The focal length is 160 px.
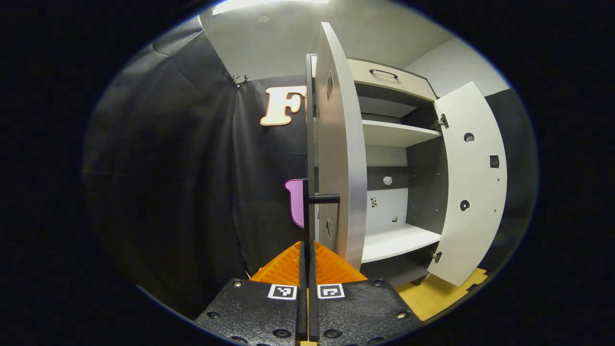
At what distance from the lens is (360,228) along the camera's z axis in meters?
0.090

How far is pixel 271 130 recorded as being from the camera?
0.342 metres

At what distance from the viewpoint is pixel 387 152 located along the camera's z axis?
0.278 m

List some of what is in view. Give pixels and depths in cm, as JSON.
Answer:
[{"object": "black cloth", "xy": [192, 168], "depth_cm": 21.4}]

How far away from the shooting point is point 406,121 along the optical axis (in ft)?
0.853

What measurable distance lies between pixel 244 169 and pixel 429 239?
0.392 m

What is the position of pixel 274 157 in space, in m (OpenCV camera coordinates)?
(-0.073, -0.047, 0.340)

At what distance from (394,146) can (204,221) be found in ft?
1.355

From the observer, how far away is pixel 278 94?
13.72 inches

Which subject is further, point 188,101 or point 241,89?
point 241,89

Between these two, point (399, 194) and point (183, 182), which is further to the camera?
point (399, 194)

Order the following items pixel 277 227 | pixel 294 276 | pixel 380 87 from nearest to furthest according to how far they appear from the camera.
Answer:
pixel 294 276
pixel 380 87
pixel 277 227

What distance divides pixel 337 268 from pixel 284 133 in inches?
12.81

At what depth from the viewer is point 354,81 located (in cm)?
16.7

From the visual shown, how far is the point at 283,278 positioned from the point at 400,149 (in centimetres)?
32.7

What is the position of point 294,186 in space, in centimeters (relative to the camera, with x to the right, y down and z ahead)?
(-2.7, 2.6, 32.5)

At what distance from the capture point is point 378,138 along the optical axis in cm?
23.1

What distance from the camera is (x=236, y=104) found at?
33.3cm
